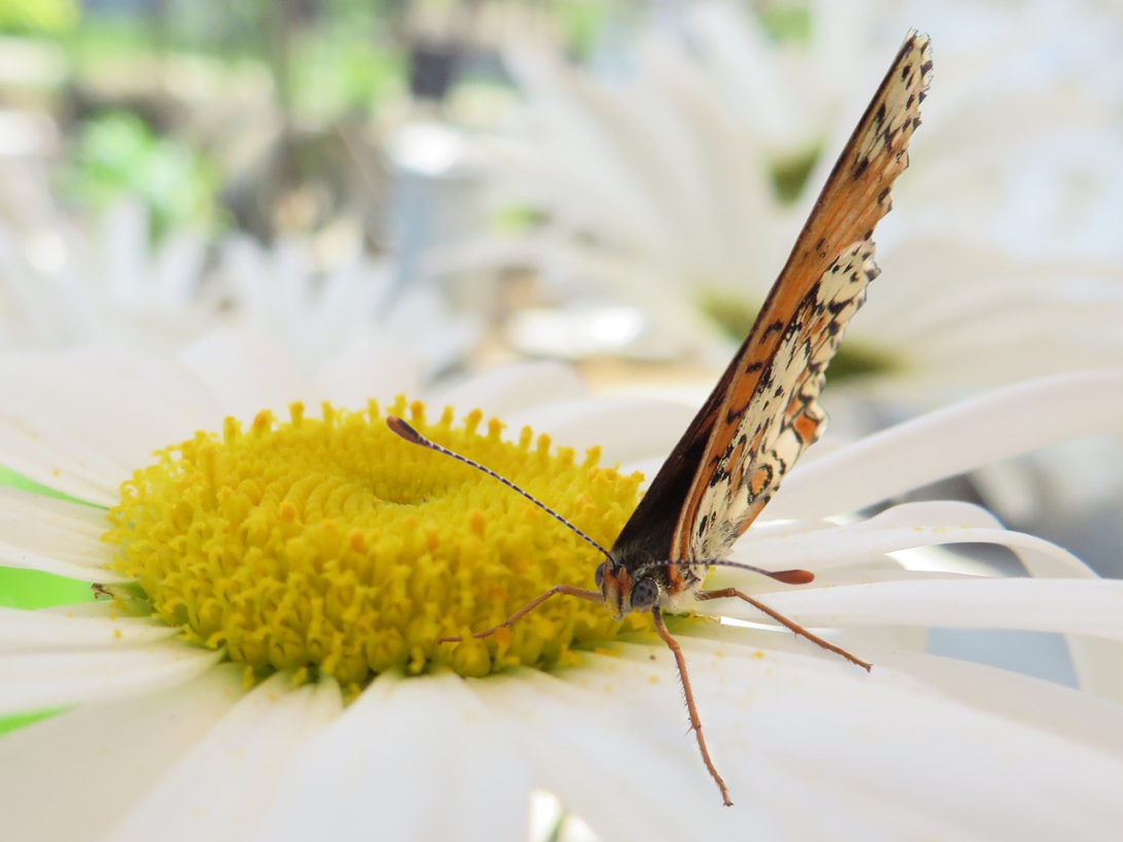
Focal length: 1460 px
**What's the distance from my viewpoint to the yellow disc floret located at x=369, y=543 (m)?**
The yellow disc floret located at x=369, y=543 sits about 0.053 m away.

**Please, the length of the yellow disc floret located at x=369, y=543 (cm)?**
1.9 cm end to end.

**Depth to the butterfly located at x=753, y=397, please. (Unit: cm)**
5.1 cm, roughly.

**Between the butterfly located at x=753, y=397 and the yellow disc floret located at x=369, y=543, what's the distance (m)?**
It comes to 0.015 m.

